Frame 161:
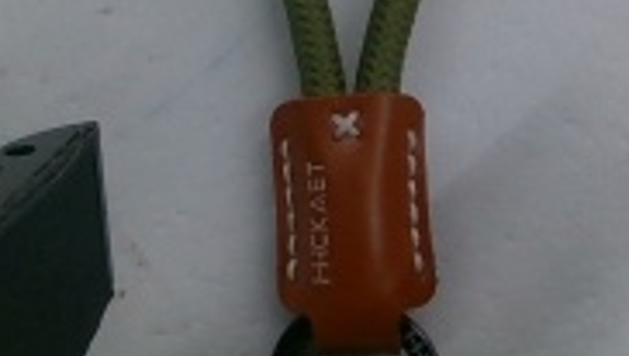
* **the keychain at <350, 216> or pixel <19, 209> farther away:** keychain at <350, 216>
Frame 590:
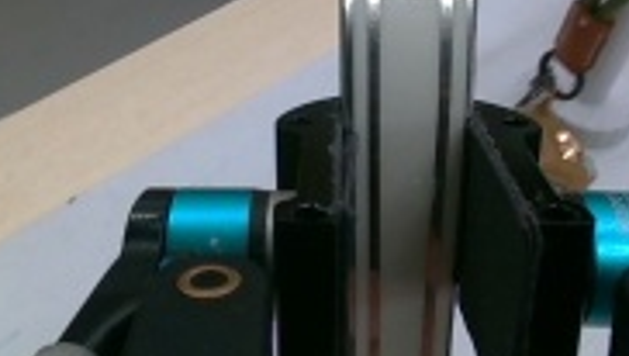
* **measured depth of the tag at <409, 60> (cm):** 8.5
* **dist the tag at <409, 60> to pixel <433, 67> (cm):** 0.3
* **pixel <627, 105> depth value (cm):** 40.0
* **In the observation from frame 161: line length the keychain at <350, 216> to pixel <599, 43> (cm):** 5.8
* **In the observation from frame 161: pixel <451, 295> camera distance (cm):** 12.7
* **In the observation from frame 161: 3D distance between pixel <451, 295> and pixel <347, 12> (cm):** 5.2
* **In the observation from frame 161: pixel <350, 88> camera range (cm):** 13.0
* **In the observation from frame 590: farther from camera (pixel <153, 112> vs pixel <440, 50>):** pixel <153, 112>
